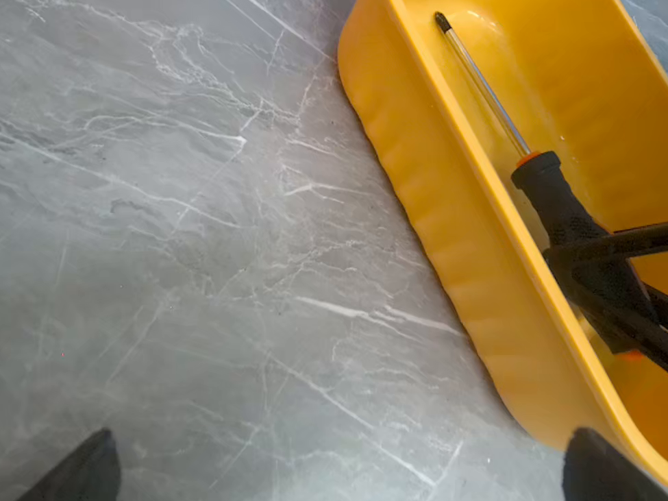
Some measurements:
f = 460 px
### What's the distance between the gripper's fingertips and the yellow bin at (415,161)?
4.8 inches

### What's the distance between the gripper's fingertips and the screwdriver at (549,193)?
7.1 inches

